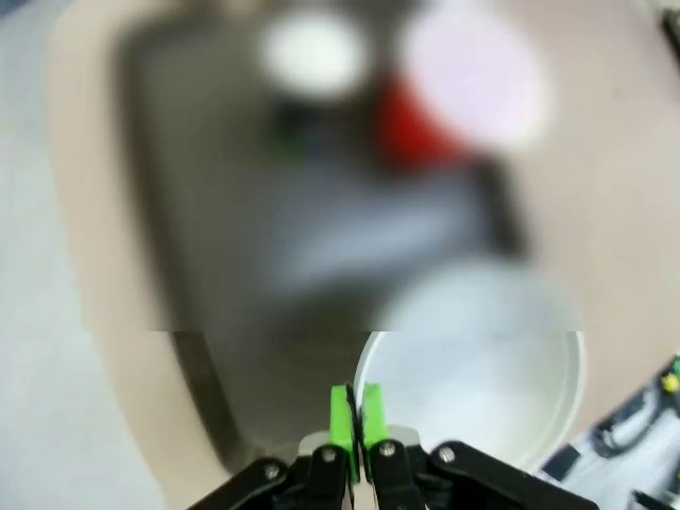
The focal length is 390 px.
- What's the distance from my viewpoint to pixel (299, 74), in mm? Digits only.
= 296
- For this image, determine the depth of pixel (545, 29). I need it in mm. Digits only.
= 339
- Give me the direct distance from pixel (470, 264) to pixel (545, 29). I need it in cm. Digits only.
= 30.1
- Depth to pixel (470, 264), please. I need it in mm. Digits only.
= 321
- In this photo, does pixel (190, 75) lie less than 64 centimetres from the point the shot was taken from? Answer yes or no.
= yes
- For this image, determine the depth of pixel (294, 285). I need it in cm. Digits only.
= 29.2
